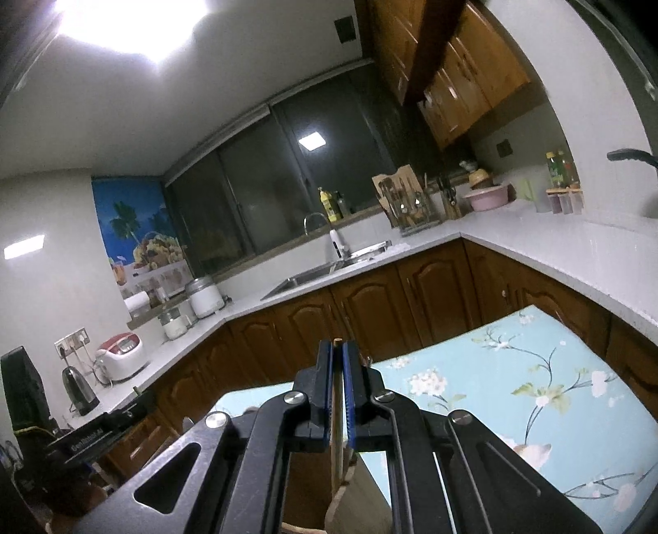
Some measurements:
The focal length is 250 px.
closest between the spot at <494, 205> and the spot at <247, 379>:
The spot at <494, 205>.
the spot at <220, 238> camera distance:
2.1 m.
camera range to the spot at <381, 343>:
1.3 m.
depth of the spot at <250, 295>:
1.9 m.
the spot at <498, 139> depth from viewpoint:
1.1 m.
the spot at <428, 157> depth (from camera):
1.6 m.
